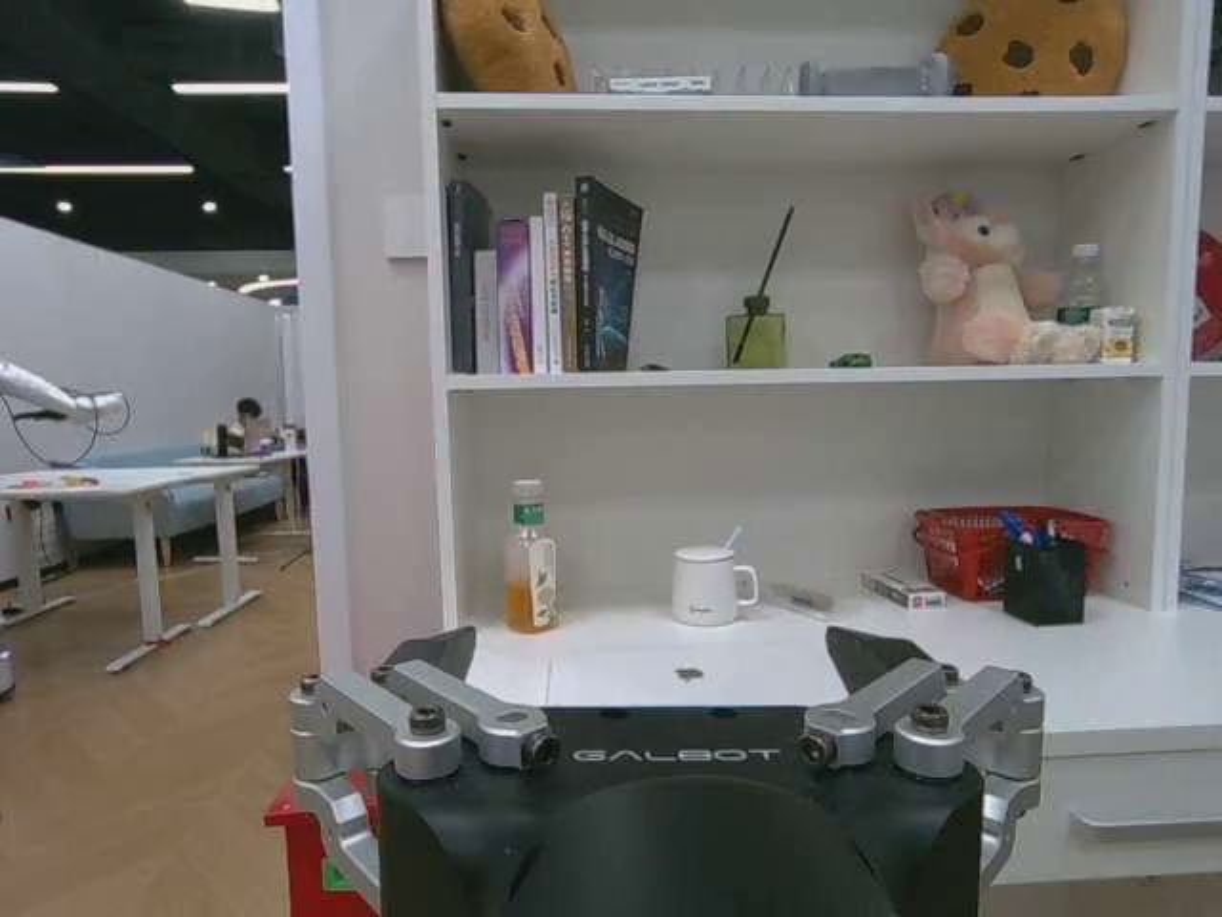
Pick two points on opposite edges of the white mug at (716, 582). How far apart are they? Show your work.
Real span ≈ 10.6 cm
Opposite edges: (716, 547), (716, 625)
Apparent span = 625 - 547 = 78 px
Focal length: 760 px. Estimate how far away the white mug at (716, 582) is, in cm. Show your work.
Depth = focal length · real span / apparent span = 760 · 10.6 / 78 = 103.3 cm
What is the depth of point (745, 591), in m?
1.060
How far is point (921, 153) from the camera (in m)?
1.119
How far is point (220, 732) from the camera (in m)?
2.420
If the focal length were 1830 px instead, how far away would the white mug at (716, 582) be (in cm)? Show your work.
Depth = focal length · real span / apparent span = 1830 · 10.6 / 78 = 248.7 cm
